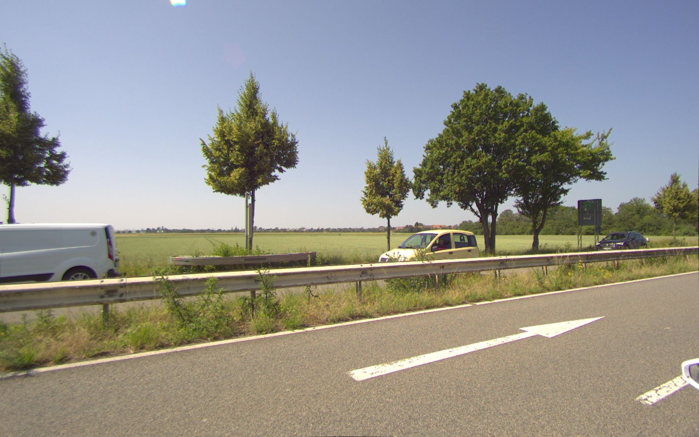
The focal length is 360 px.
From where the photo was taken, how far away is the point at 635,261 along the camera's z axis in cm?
1272

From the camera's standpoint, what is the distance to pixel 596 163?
101 feet

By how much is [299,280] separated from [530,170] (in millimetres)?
24723

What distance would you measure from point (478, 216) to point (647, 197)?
39.0 metres

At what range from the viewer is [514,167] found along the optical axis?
2607 centimetres

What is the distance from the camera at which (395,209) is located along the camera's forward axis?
78.7ft

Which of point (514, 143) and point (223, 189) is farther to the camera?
point (514, 143)

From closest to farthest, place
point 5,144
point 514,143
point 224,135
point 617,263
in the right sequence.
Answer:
1. point 617,263
2. point 5,144
3. point 224,135
4. point 514,143

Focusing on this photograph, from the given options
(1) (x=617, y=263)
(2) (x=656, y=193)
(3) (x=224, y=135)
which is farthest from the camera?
(2) (x=656, y=193)

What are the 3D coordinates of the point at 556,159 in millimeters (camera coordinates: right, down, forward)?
(15693, -4535, 27525)

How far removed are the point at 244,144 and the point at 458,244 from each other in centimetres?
1302

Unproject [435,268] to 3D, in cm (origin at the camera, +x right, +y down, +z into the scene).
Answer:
(178, 98, 767)

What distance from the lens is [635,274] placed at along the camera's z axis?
10624mm

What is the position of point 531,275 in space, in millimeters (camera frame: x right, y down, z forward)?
(4301, 1257, 8612)

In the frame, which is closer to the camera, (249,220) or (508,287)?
(508,287)

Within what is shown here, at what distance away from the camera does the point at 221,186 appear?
20302mm

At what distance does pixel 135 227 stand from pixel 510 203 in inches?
1239

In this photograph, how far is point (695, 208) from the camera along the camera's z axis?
56.5 meters

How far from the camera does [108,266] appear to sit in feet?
31.4

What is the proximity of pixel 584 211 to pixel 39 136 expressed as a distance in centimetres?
3908

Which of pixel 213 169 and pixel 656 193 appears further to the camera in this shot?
pixel 656 193

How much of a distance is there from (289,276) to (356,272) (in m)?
1.31

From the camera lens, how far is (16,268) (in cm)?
862
